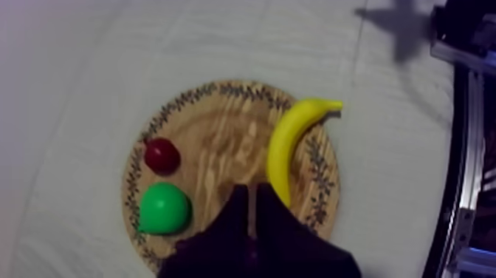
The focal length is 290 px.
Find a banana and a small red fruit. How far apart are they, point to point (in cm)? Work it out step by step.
Banana: pixel (308, 110), depth: about 36.1 cm
Small red fruit: pixel (162, 157), depth: about 40.0 cm
Difference across the image: about 21.1 cm
Depth difference = 40.0 - 36.1 = 3.9 cm
Straight-line distance = sqrt(difference across the image^2 + depth difference^2) = sqrt(21.1^2 + 3.9^2) = 21.5 cm
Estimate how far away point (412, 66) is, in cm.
37.9
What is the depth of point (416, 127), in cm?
35.0
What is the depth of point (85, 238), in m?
0.439
